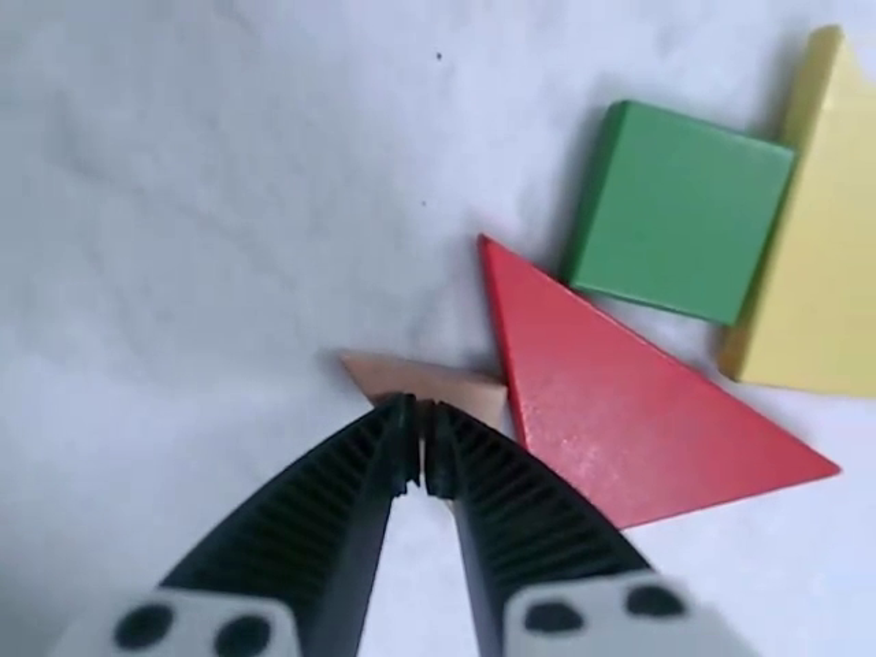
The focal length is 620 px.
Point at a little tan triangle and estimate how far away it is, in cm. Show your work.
Pixel: (431, 388)
Edge pixels: (346, 371), (505, 404)
Span in pixels = sqrt((505 - 346)**2 + (404 - 371)**2) = 162 px
Actual span ~ 3.3 cm
Distance from the camera = focal length * actual span / span in pixels = 620 * 3.3 / 162 = 12.6 cm
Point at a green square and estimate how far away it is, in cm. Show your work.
Pixel: (678, 211)
Edge pixels: (582, 187), (766, 243)
Span in pixels = sqrt((766 - 582)**2 + (243 - 187)**2) = 192 px
Actual span ~ 3.6 cm
Distance from the camera = focal length * actual span / span in pixels = 620 * 3.6 / 192 = 11.6 cm
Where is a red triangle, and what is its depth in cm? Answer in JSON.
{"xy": [630, 426], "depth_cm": 12.7}
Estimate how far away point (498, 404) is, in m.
0.125
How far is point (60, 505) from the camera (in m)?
0.130
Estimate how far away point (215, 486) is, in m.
0.133
